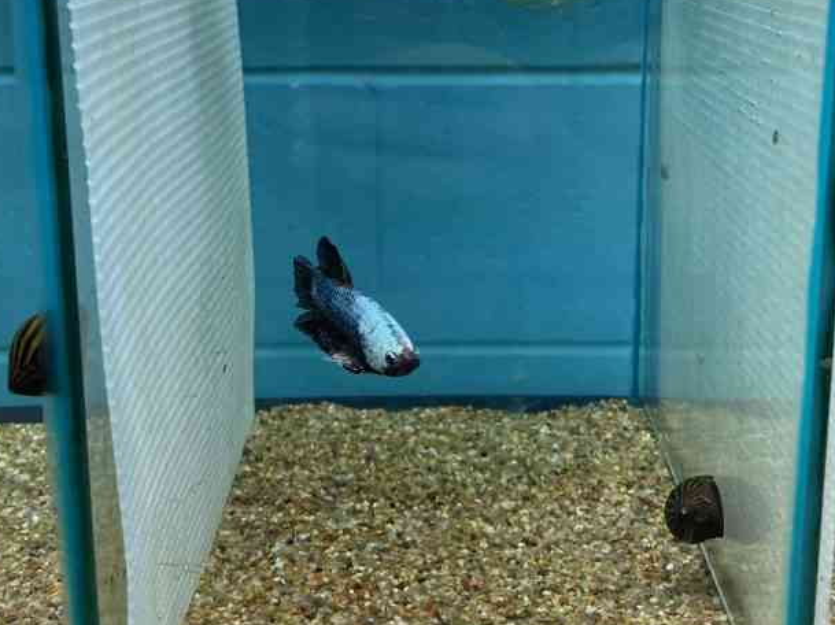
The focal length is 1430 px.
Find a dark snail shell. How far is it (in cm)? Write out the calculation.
Location: (29, 358)
Edge pixels: (23, 395), (34, 314)
Apparent span = √((34 - 23)² + (395 - 314)²) = 82 px
Physical span ≈ 2.1 cm
Depth = focal length × physical span / apparent span = 1430 × 2.1 / 82 = 36.6 cm
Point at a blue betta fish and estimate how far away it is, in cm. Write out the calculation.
Location: (348, 318)
Edge pixels: (296, 256), (399, 376)
Apparent span = √((399 - 296)² + (376 - 256)²) = 158 px
Physical span ≈ 4.6 cm
Depth = focal length × physical span / apparent span = 1430 × 4.6 / 158 = 41.6 cm
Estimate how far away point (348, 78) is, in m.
0.513
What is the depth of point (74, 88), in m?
0.329
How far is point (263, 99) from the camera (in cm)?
51.8
